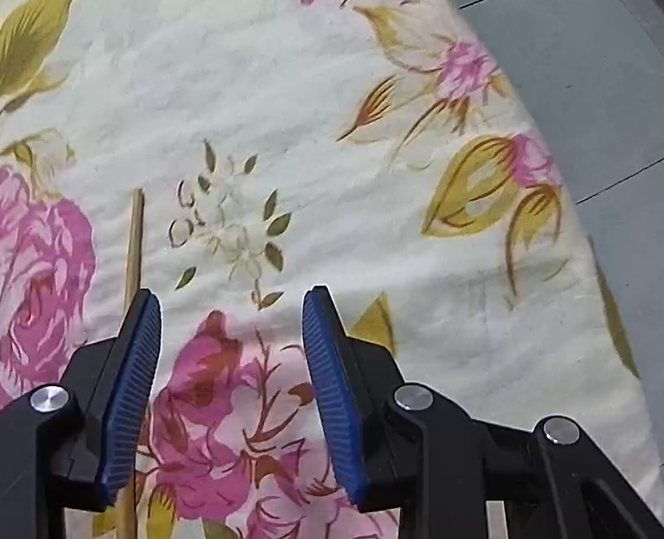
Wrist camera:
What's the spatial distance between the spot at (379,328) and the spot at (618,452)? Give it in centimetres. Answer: 11.2 centimetres.
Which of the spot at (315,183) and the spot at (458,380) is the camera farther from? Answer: The spot at (315,183).
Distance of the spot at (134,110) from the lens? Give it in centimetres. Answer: 25.6 centimetres.
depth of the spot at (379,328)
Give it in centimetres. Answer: 19.7 centimetres.
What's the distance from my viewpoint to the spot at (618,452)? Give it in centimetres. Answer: 16.2 centimetres.
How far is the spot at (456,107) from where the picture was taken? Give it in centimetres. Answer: 21.3 centimetres.
